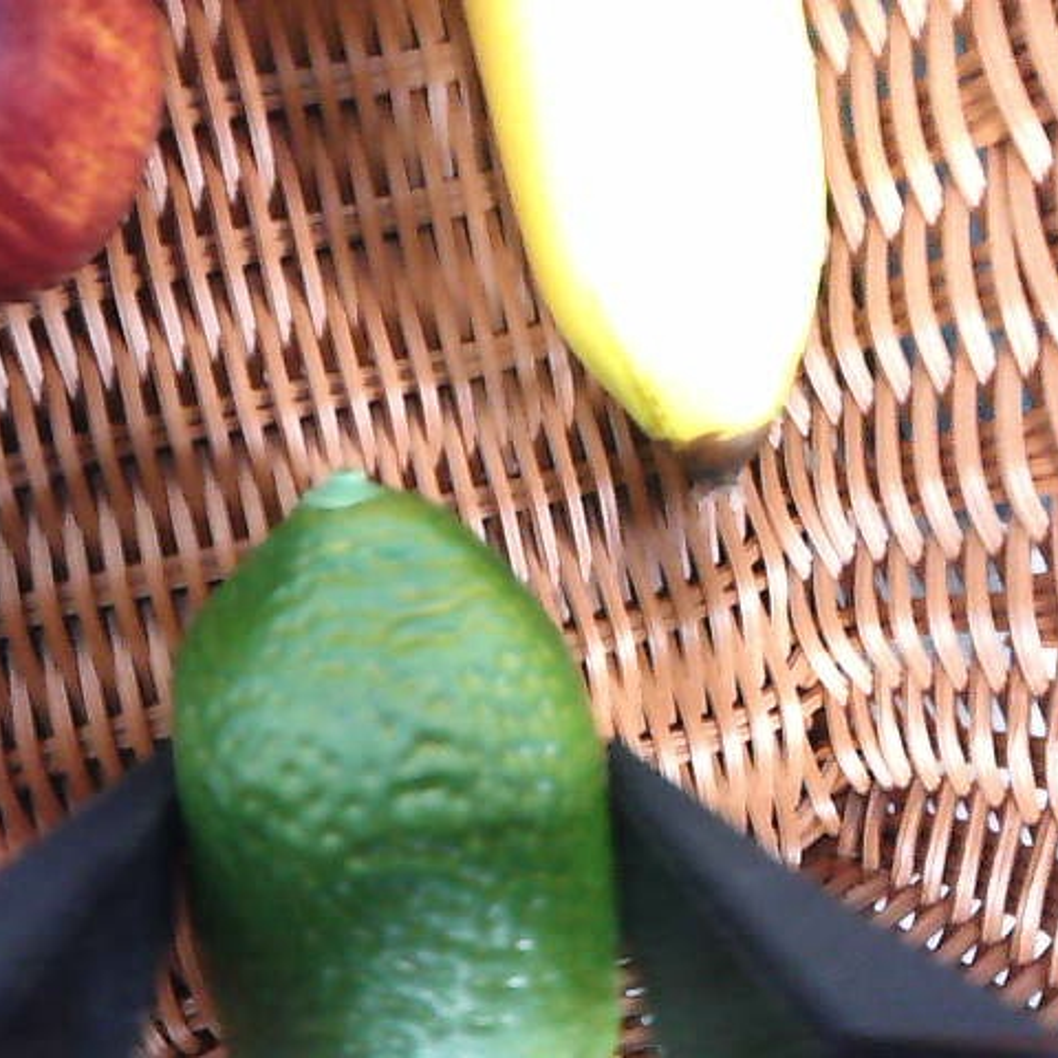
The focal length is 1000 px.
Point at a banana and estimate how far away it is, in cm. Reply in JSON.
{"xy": [655, 122], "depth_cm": 11.8}
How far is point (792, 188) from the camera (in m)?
0.120
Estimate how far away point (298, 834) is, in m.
0.092
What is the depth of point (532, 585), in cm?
15.9
